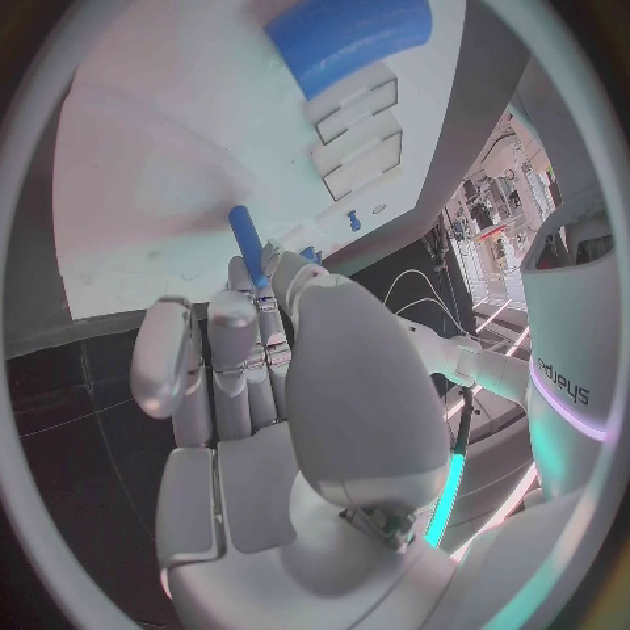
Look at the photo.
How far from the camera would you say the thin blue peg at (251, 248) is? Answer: 5 inches.
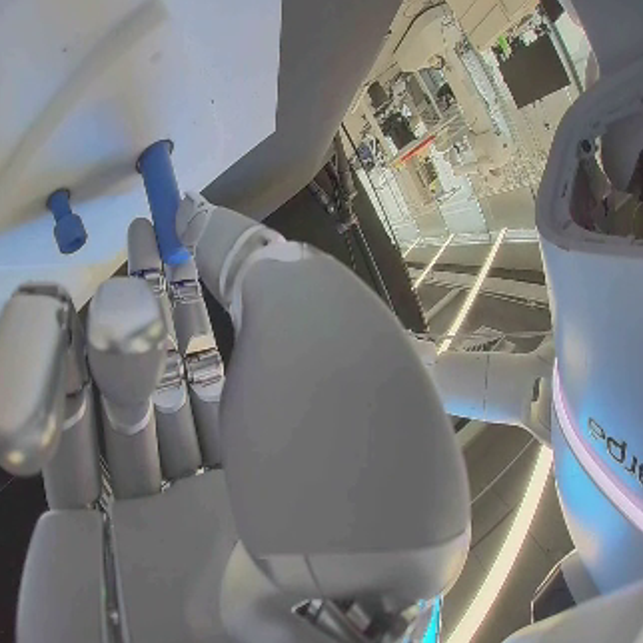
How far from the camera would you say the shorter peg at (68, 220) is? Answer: 3 inches.
